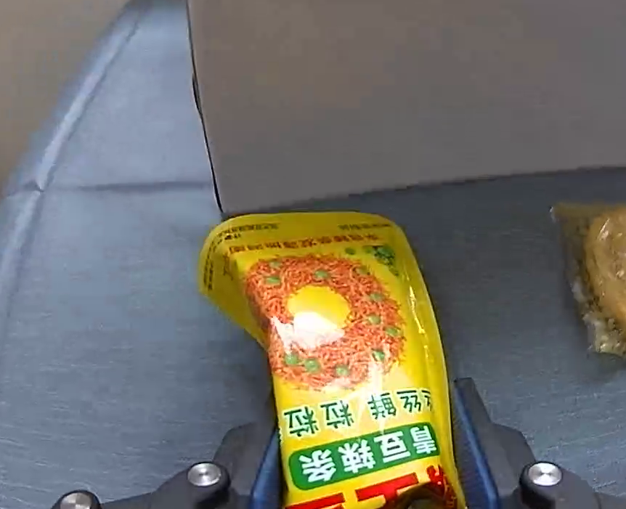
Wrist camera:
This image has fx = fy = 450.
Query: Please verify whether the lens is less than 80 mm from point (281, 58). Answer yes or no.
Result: no
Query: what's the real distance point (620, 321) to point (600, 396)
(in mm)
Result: Best guess: 35 mm.
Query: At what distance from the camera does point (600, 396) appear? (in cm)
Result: I'd estimate 15.2 cm.
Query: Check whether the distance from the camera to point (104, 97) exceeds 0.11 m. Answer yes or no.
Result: yes
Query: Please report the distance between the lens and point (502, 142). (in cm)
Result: Maybe 19.9 cm.
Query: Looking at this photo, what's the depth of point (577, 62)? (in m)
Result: It's 0.161 m away.
